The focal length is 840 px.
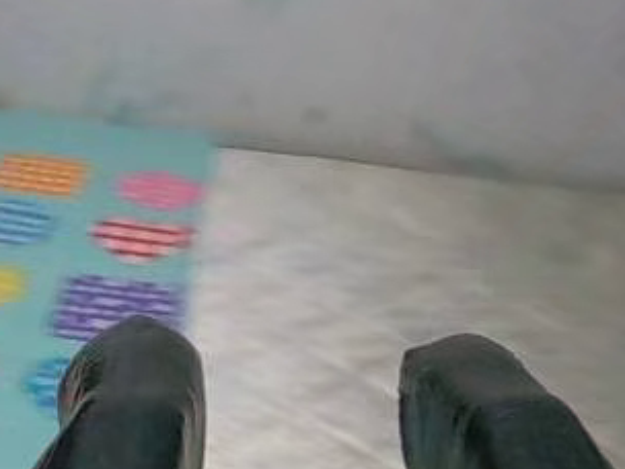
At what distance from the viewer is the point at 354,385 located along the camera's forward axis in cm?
83.0

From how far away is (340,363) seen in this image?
0.861m

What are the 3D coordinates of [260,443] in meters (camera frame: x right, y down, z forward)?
(-0.046, 0.185, 0.728)

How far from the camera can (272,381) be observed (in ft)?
2.677

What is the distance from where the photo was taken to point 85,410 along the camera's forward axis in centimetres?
7.3

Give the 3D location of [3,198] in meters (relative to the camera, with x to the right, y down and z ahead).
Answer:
(-0.402, -0.047, 1.073)

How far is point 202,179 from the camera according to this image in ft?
4.058

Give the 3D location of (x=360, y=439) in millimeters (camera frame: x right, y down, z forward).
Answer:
(44, 186, 753)

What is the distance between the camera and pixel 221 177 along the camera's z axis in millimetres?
1267

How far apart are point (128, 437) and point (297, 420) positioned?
0.713 meters

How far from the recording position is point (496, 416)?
76 millimetres

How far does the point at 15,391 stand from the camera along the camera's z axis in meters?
0.730

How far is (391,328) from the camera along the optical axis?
94.1 centimetres
